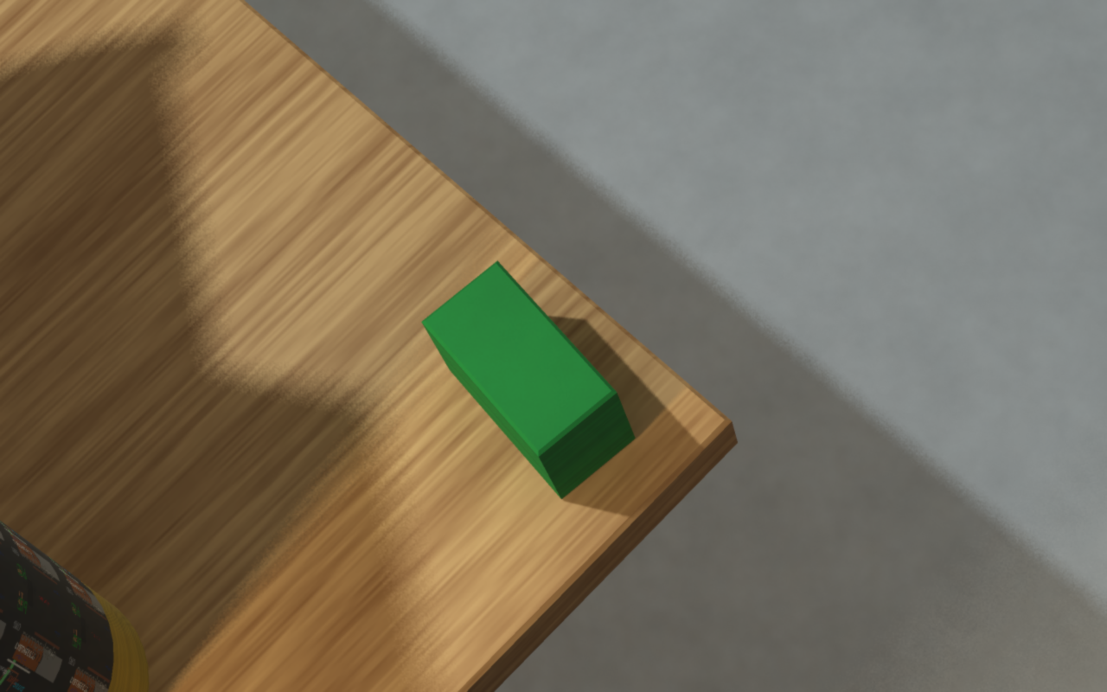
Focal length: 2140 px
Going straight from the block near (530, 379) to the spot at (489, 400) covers 1.9cm.
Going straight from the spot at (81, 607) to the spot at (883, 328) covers 107.8cm.
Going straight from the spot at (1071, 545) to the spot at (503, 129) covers 61.6cm.
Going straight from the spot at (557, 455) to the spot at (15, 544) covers 20.5cm.
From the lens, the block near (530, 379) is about 82.5cm away.
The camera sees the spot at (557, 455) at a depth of 82.5cm.
